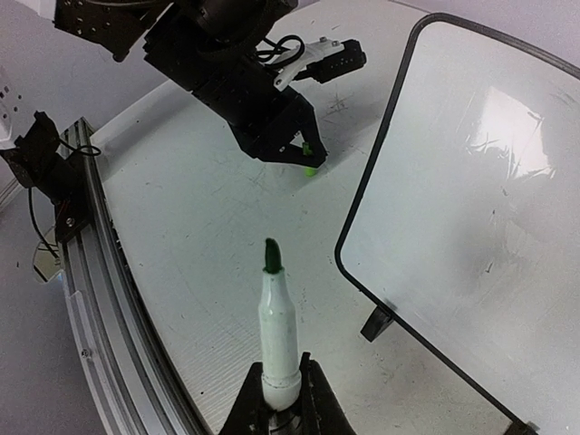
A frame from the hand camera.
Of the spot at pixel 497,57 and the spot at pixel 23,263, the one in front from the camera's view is the spot at pixel 497,57.
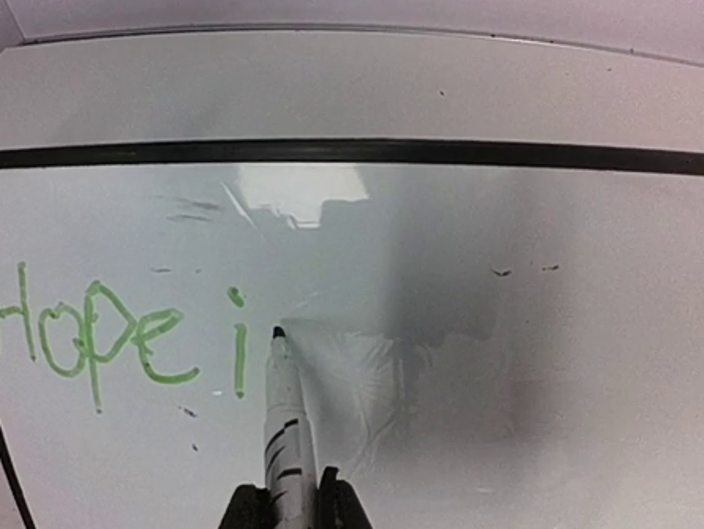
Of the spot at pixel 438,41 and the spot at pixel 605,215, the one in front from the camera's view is the spot at pixel 605,215.
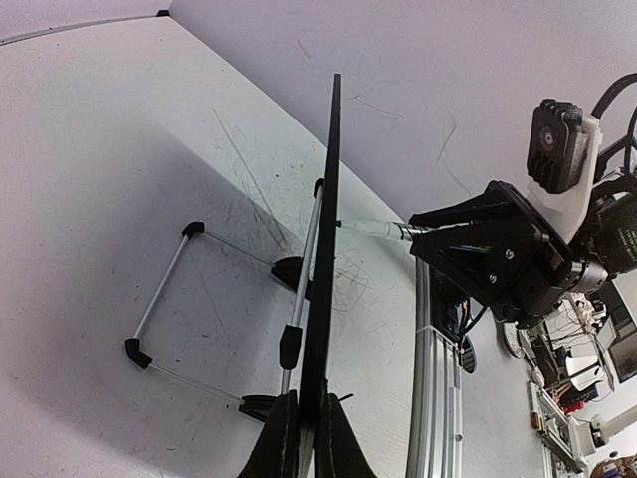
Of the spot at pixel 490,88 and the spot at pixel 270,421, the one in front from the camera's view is the spot at pixel 270,421.
